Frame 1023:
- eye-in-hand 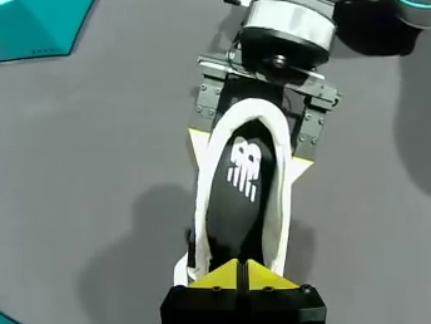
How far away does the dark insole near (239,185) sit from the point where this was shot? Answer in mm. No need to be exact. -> 253
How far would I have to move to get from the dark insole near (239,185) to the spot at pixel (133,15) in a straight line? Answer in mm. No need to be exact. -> 280
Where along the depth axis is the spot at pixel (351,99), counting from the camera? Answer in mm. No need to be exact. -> 304
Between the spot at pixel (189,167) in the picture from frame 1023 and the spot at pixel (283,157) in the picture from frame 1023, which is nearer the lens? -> spot at pixel (283,157) in the picture from frame 1023
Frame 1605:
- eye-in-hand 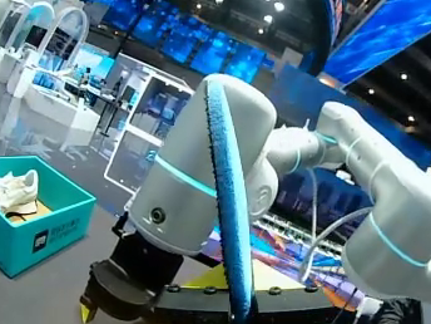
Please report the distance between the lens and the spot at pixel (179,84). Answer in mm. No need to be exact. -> 6328
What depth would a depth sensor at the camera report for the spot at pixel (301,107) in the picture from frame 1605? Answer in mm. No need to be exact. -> 2321
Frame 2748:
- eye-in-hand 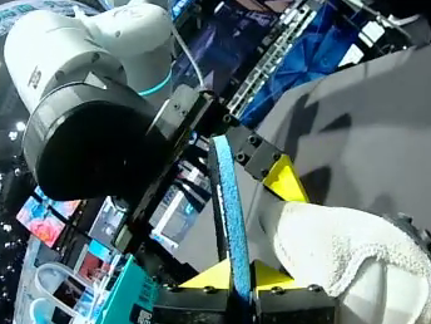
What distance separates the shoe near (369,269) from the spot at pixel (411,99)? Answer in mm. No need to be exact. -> 243
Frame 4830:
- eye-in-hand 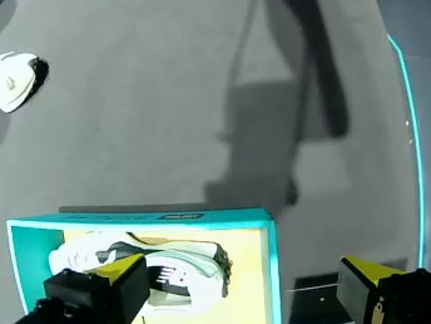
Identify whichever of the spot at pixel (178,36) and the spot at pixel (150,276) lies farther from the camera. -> spot at pixel (178,36)
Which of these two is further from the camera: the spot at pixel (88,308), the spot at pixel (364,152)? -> spot at pixel (364,152)
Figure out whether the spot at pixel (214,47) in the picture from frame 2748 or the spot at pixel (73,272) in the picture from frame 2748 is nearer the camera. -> spot at pixel (214,47) in the picture from frame 2748
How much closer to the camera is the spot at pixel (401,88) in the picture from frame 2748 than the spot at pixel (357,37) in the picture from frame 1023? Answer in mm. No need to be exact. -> 62
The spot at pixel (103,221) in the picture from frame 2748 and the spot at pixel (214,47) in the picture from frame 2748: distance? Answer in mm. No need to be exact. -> 4213
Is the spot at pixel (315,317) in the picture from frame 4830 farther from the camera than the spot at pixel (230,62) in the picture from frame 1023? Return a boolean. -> true
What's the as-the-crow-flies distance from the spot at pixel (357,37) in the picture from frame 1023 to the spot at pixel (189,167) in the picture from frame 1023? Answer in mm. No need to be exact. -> 301
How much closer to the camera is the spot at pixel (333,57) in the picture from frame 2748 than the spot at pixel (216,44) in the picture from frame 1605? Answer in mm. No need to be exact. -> 4482
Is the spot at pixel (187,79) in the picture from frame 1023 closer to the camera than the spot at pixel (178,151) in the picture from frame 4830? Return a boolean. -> true
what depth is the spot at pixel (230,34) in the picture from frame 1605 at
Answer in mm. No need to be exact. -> 6632
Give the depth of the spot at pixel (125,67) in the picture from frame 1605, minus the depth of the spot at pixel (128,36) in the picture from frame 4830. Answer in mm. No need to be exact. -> 5901
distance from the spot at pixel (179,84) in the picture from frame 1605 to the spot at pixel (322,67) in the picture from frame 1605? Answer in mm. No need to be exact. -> 3503
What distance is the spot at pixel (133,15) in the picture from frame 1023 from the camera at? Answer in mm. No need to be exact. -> 325
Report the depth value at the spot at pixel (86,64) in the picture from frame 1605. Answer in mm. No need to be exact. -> 6188
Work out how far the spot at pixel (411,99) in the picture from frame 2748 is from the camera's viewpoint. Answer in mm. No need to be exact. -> 228
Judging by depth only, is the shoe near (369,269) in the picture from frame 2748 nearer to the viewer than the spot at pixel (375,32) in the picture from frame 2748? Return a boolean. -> true
